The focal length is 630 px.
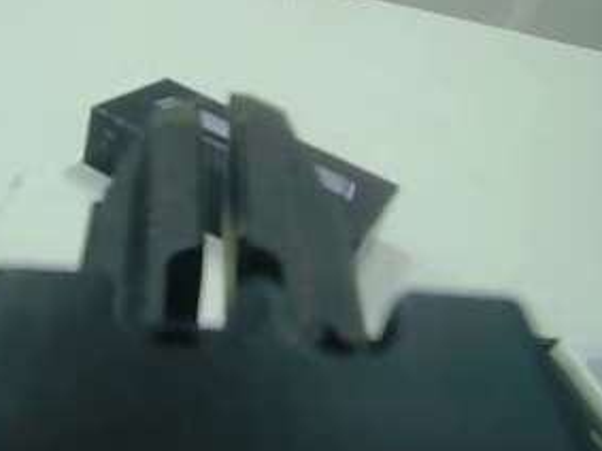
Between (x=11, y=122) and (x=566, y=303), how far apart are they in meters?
0.233

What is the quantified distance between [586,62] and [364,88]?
37.8 cm

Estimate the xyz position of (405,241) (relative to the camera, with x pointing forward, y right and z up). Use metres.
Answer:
(0.264, 0.041, -0.006)

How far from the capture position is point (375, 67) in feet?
1.513

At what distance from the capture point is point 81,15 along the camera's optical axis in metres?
0.371

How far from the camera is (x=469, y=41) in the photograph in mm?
616

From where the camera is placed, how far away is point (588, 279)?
28.7cm

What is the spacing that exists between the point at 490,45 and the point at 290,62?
30.0 centimetres

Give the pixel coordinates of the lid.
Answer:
(337, 181)

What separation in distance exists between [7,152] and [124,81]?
0.320 feet

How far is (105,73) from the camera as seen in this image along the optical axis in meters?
0.312

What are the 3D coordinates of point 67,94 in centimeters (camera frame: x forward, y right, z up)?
(27.9, -11.0, 6.1)

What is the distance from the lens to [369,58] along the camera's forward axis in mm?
473

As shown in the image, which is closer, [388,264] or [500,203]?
[388,264]

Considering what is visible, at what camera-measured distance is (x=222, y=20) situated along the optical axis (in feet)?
1.463

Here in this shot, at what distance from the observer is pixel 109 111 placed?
0.747 ft
